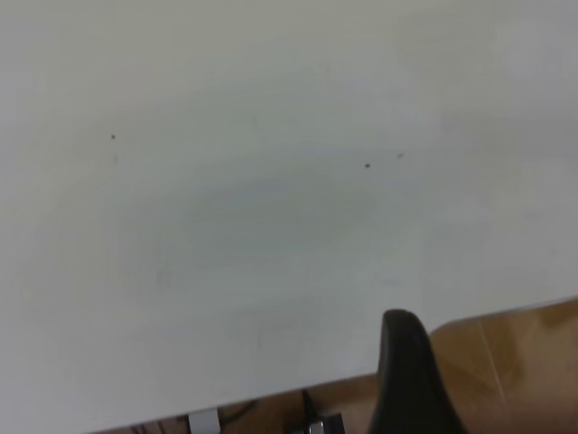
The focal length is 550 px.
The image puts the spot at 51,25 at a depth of 50 cm.
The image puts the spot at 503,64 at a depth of 48 cm.
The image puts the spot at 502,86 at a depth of 48 cm.
